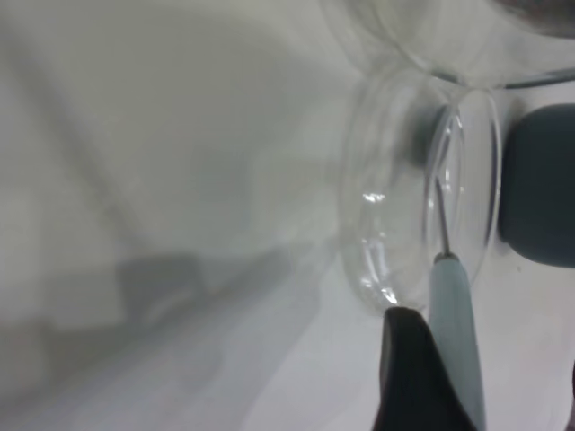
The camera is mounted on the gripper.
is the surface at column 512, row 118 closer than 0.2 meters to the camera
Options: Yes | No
No
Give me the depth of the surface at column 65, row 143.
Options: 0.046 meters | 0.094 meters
0.094 meters
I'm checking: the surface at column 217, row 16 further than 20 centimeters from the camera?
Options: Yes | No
No
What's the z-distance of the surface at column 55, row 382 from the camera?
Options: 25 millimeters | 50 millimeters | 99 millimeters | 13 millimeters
99 millimeters
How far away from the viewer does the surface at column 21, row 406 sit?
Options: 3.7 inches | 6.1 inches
3.7 inches
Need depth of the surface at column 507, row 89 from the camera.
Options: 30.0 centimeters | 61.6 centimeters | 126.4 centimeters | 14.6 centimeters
30.0 centimeters
